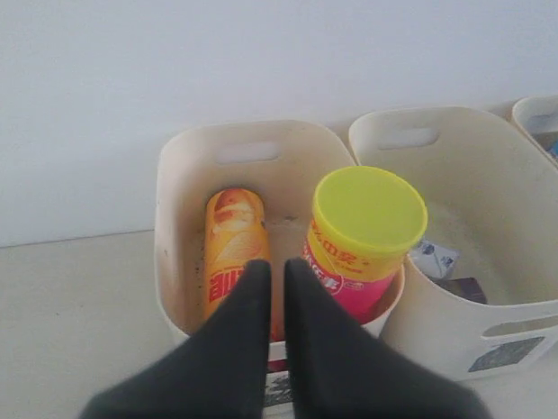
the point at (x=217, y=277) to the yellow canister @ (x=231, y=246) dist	3.3cm
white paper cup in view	NO
